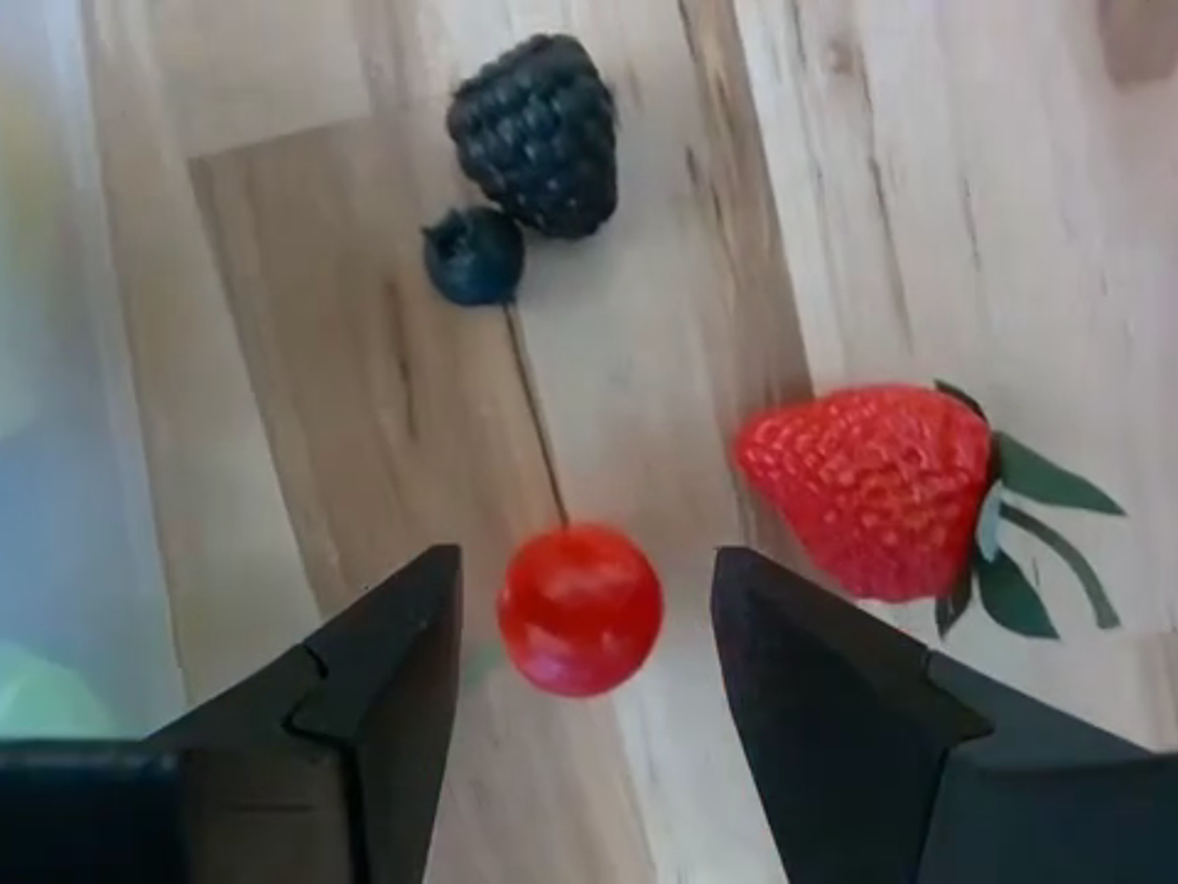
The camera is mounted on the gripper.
1. If this photo were flipped upside down, would the small red cherry at <577, 610> appear above the blackberry?
Yes.
2. Should I advise someone starting from the blackberry to search to the left in the image for the strawberry at <870, 487>?
No.
3. The gripper is over the strawberry at <870, 487> and must go to the blackberry. Which way across the image should it move, left or right?
Left.
